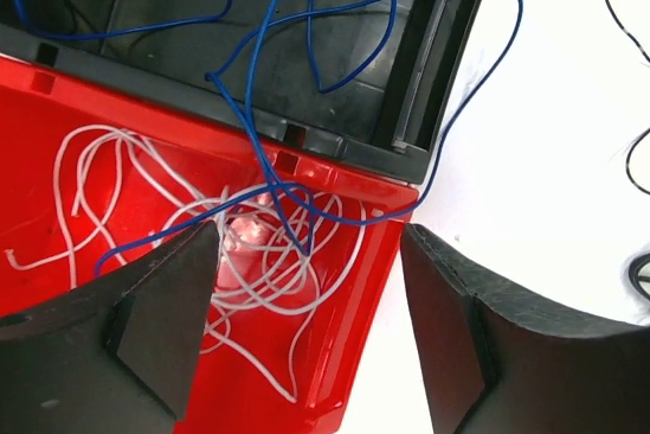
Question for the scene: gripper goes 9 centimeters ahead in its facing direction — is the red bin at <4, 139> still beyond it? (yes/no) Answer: no
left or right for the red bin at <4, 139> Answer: left
